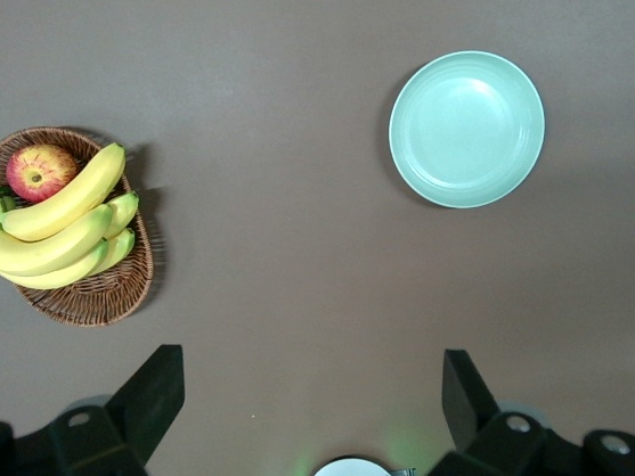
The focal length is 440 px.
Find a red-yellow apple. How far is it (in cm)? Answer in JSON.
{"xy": [40, 169], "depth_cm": 53.5}
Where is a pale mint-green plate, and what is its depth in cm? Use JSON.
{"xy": [466, 123], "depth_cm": 58.1}
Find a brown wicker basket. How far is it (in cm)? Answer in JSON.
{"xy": [99, 300], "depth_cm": 62.6}
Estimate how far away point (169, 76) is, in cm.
57.3
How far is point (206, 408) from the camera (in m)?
0.680
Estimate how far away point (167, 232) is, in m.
0.619
